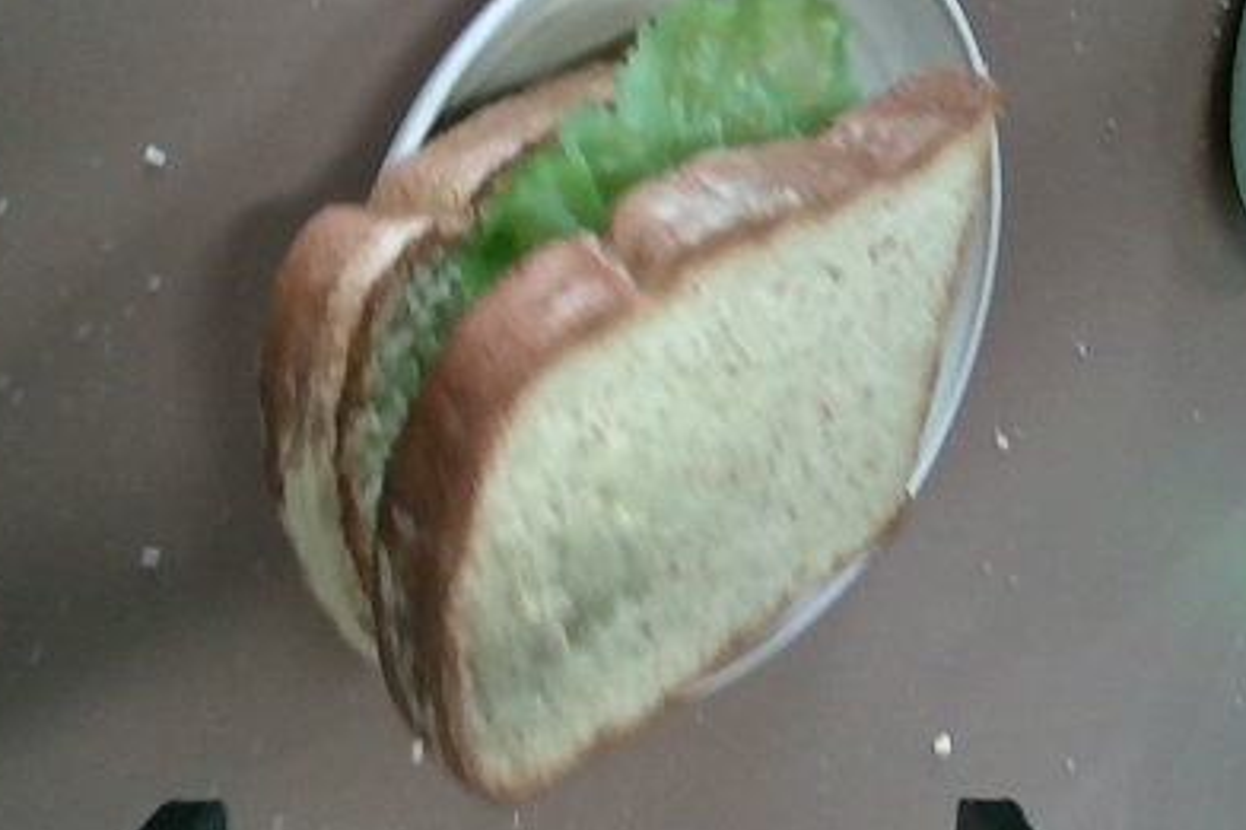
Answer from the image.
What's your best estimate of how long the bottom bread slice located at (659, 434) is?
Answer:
13.8 centimeters
